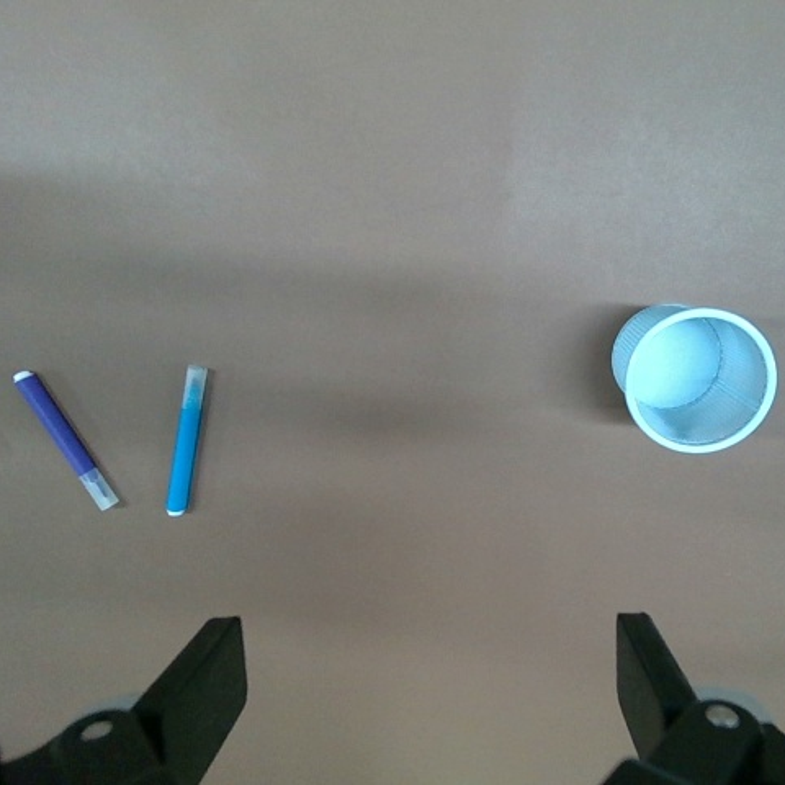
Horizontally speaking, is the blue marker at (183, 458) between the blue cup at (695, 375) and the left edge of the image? Yes.
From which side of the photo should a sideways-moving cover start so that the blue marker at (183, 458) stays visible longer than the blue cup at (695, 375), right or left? Right.
